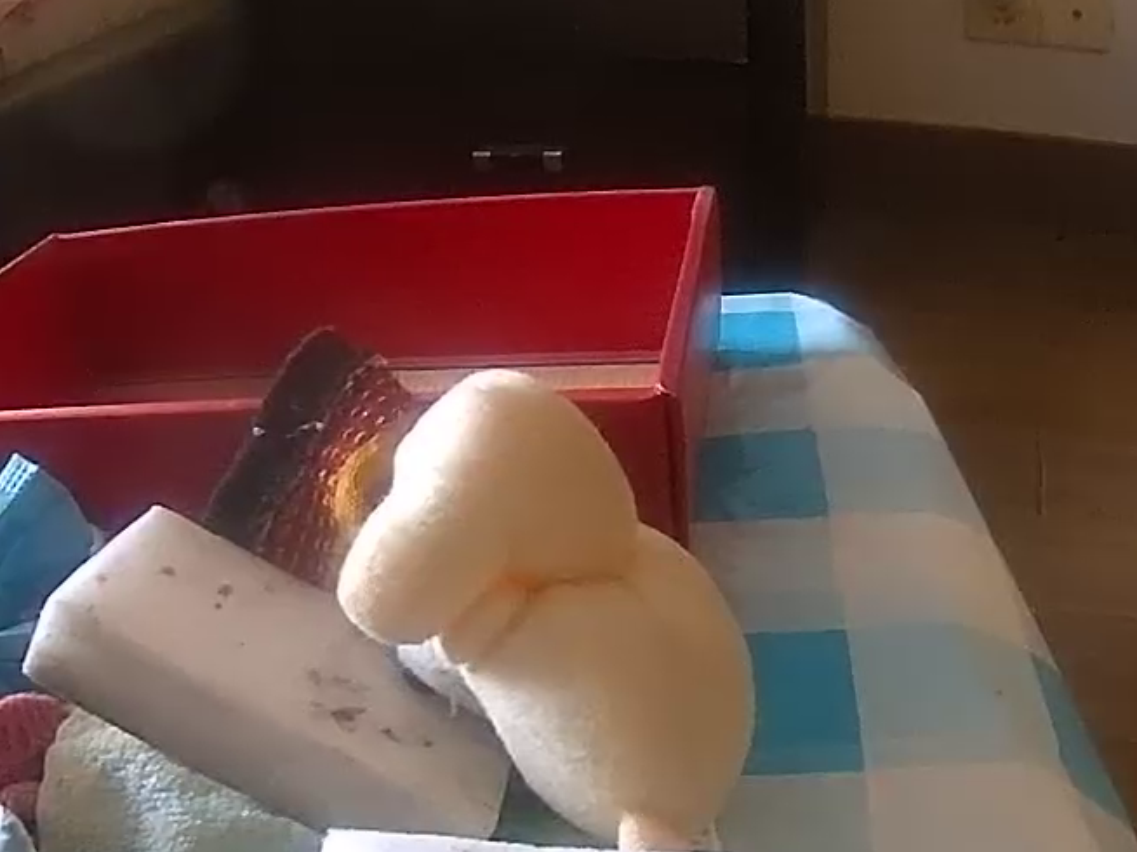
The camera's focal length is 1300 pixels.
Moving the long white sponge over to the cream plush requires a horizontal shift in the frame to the right.
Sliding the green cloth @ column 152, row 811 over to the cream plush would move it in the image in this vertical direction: up.
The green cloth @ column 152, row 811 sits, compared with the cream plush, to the left in the photo.
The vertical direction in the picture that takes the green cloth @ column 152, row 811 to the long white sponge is up.
